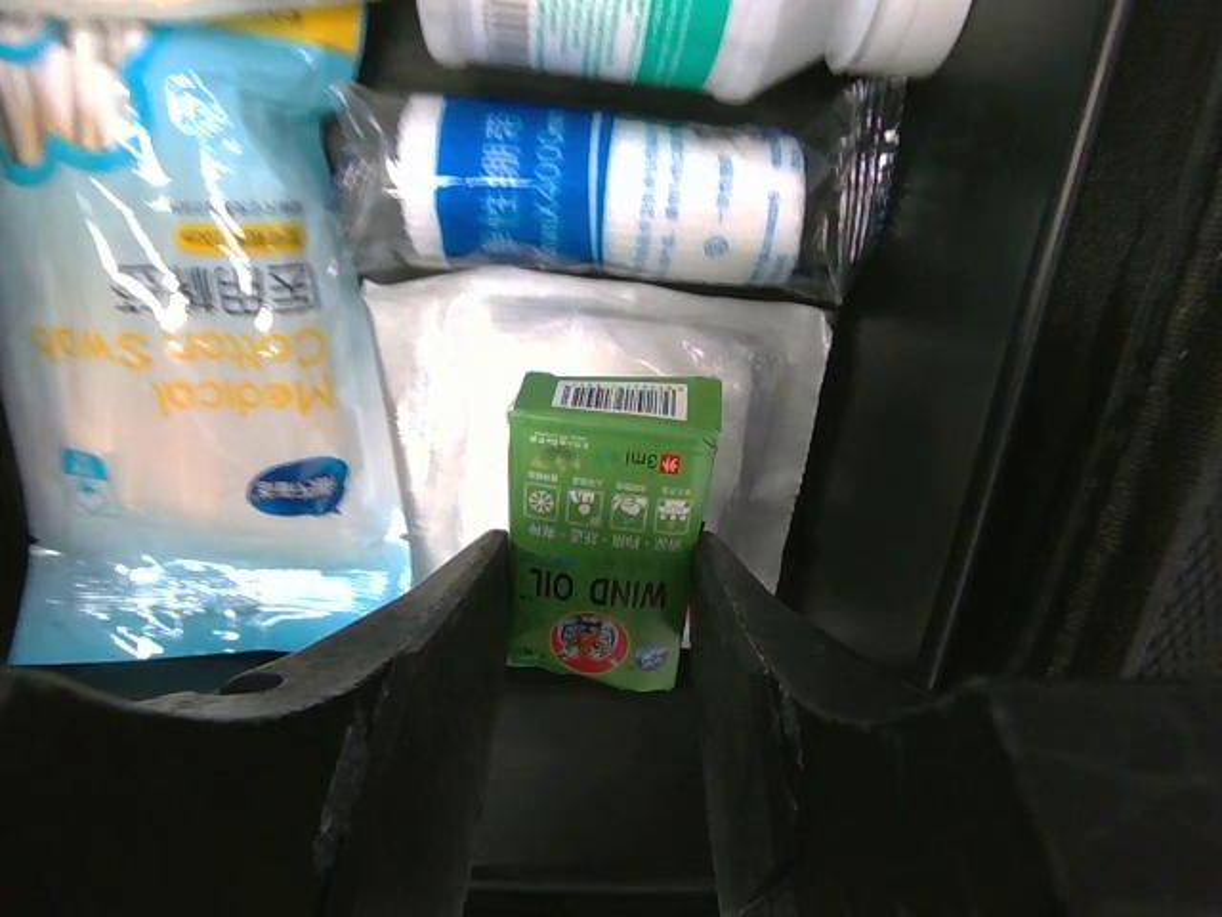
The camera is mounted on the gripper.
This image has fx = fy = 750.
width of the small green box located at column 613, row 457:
3.3 centimeters.
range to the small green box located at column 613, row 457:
12.5 centimeters.
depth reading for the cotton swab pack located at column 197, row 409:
16.7 centimeters.
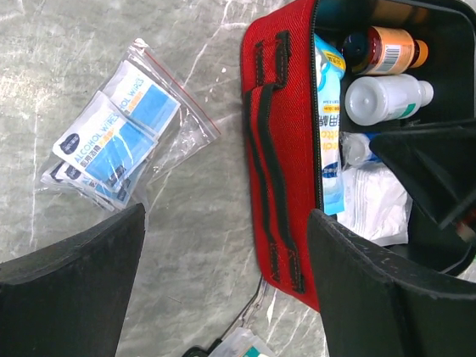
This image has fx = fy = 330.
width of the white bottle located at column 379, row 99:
4.0 centimeters.
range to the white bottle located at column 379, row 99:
30.0 centimeters.
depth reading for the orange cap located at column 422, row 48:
33.5 centimeters.
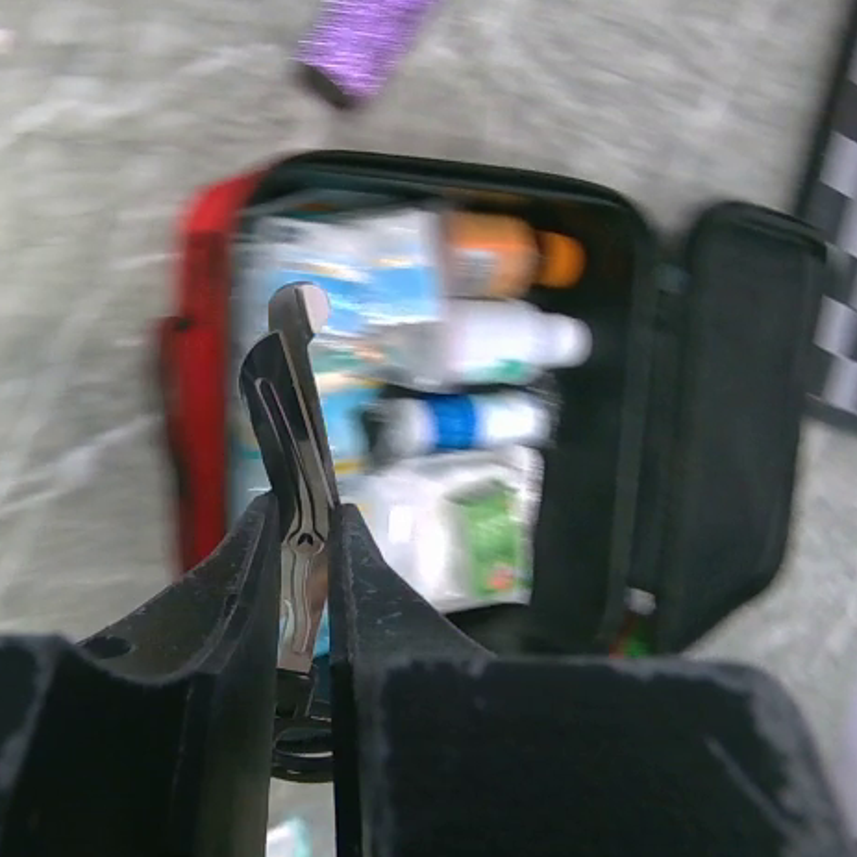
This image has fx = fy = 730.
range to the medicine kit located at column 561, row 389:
41.6 centimeters.
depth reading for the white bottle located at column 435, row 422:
37.5 centimeters.
